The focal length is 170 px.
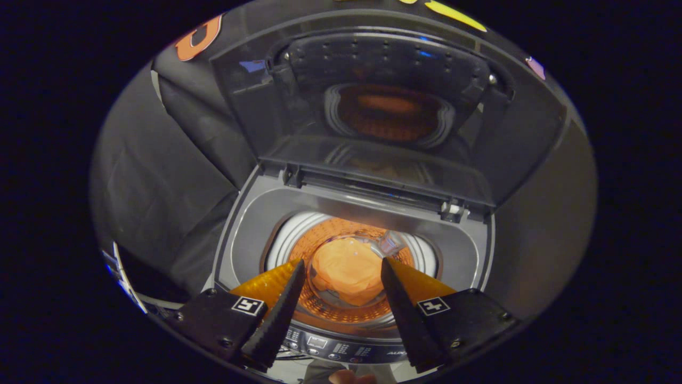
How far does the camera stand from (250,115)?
0.162m

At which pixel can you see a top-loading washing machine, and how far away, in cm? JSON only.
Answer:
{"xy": [250, 235], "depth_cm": 24.3}

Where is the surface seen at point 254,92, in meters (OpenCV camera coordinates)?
(-0.095, -0.127, 0.129)

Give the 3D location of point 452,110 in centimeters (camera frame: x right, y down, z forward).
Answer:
(8.2, -7.8, 9.9)

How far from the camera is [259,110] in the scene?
154mm

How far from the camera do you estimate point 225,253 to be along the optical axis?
0.208 metres

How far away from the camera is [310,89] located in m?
0.121

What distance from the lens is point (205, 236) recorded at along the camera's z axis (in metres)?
0.879

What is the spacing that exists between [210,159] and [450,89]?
3.297 feet

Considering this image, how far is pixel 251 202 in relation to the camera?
0.829ft

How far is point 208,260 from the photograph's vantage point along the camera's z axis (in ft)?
3.106

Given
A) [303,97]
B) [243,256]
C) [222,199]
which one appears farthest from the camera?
[222,199]

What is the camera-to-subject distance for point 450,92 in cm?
8.5

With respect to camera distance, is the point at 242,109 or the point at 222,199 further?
the point at 222,199

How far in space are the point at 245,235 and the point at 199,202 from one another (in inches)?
33.92

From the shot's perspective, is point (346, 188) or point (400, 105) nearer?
point (400, 105)

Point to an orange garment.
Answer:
[347,275]

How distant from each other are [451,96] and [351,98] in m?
0.080
